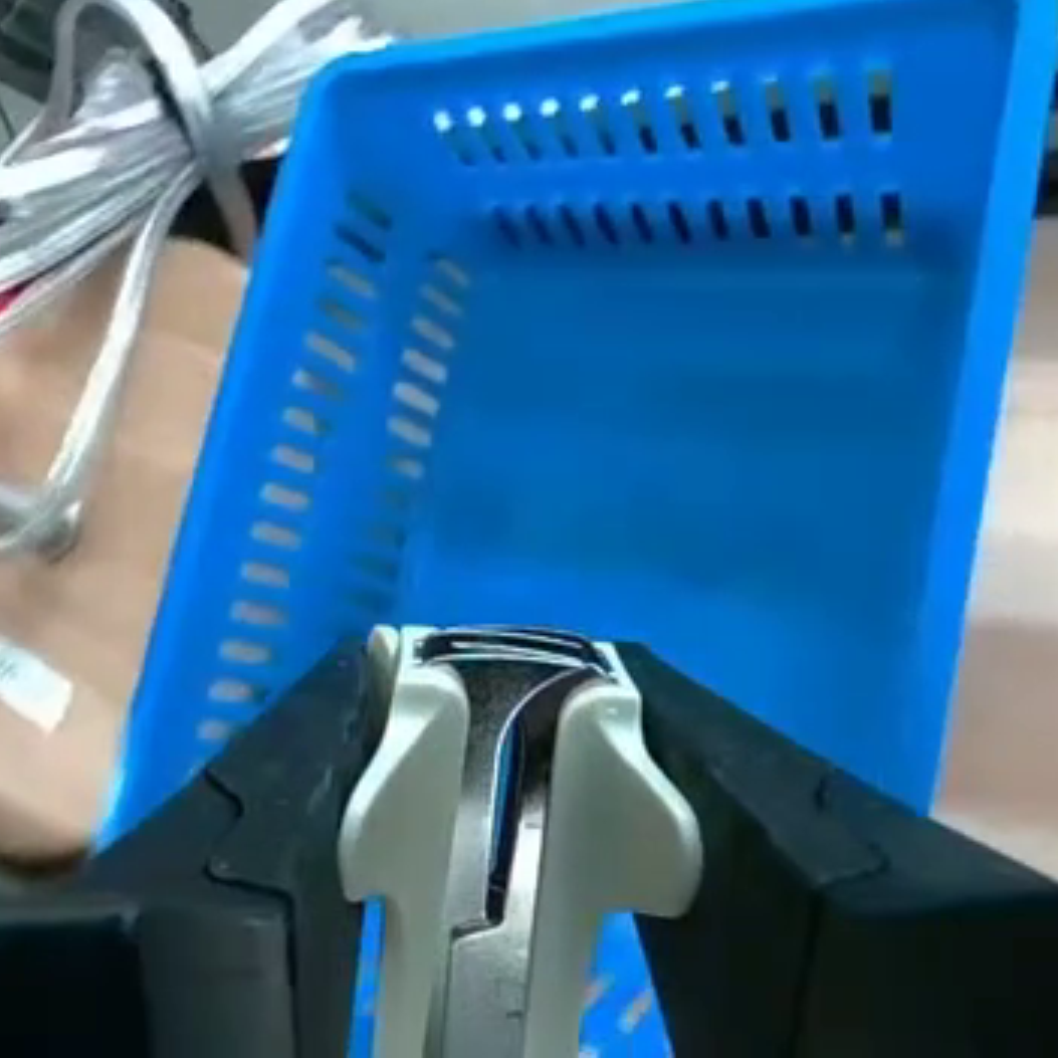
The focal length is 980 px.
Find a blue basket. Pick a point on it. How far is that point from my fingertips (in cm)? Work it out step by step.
Where the fingertips would meet: at (499, 685), depth: about 10.9 cm
Blue basket: at (610, 396), depth: about 18.2 cm
Ahead = object depth - fingertip depth = 18.2 - 10.9 = 7.3 cm
Right of the fingertips: about 2.8 cm
Down from the fingertips: about -4.1 cm
Distance = sqrt(ahead^2 + right^2 + down^2) = sqrt(7.3^2 + 2.8^2 + (-4.1)^2) = 8.8 cm
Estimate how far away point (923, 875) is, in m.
0.059
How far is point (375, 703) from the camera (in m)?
0.093
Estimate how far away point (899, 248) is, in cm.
15.4
